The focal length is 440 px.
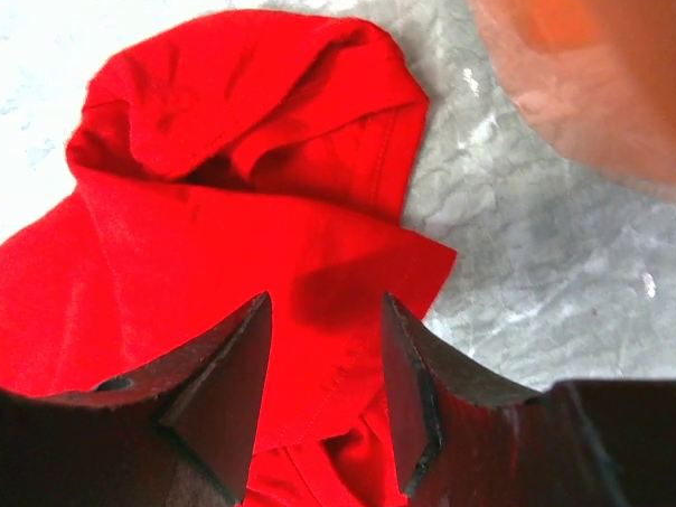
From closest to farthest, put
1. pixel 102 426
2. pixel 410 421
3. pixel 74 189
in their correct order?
pixel 102 426
pixel 410 421
pixel 74 189

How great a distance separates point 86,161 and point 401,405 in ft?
0.469

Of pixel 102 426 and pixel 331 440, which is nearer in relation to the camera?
pixel 102 426

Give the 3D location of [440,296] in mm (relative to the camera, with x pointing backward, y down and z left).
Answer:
(-181, 17, -42)

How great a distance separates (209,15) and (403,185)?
0.099 metres

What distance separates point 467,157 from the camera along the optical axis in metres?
0.166

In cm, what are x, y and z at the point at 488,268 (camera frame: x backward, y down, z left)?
(-17.4, 0.6, -6.0)

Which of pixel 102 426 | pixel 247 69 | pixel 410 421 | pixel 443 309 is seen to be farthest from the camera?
pixel 443 309

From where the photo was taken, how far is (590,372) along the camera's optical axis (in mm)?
174

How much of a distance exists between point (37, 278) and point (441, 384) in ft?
0.692

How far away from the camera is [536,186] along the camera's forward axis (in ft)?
0.534

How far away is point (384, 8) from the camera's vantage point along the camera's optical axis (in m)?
0.161

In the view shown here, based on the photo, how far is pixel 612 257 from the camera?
0.532ft

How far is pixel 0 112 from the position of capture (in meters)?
0.212

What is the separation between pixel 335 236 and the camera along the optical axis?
0.528ft

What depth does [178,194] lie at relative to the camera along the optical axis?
6.27 inches

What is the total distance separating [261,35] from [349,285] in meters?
0.097

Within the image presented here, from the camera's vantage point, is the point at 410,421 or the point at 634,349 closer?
the point at 410,421

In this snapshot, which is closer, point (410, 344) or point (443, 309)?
point (410, 344)

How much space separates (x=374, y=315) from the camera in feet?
0.553

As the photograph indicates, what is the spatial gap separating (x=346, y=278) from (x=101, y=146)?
10.5cm

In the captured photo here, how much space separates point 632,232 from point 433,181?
7.4cm

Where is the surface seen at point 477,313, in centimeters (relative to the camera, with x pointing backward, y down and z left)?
(-17.9, 2.5, -5.7)
